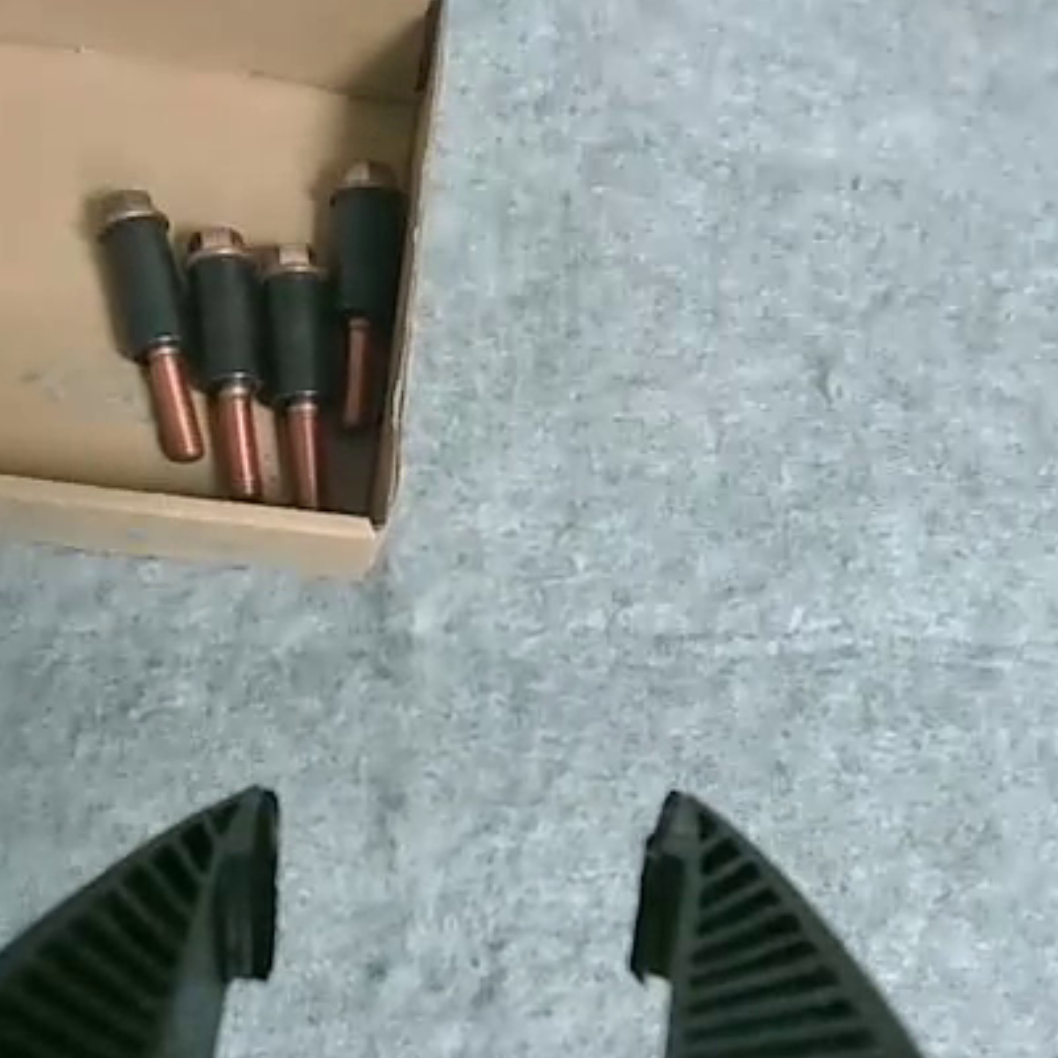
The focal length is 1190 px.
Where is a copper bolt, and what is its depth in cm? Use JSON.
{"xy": [170, 391], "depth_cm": 32.0}
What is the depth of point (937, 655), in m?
0.329
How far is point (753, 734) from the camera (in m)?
0.322
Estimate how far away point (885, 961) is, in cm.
31.3
